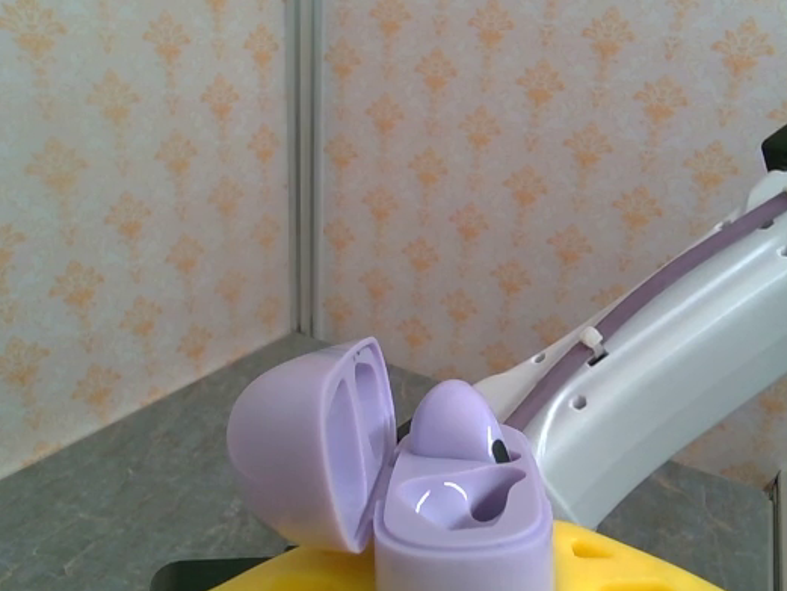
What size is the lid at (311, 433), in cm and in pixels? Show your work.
True span ~ 2.3 cm
Edge pixels: (298, 358), (332, 549)
Span in the image = sqrt((332 - 298)**2 + (549 - 358)**2) = 194 px
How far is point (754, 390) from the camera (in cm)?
22.3
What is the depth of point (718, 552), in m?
0.595
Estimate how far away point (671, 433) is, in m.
0.220
